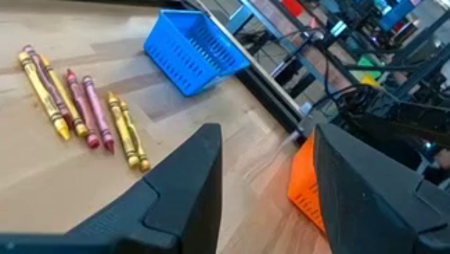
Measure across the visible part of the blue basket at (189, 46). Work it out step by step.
True span ≈ 10.9 cm
Edges: (159, 14), (219, 80)
Apparent span = √((219 − 159)² + (80 − 14)²) = 89 px
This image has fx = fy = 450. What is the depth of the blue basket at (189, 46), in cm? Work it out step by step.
Distance from the camera = focal length × true span / apparent span = 450 × 10.9 / 89 = 55.1 cm
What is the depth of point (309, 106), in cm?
91.2
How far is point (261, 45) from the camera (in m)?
2.047
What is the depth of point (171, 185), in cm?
7.2
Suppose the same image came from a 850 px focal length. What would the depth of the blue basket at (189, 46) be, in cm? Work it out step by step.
Distance from the camera = focal length × true span / apparent span = 850 × 10.9 / 89 = 104.1 cm
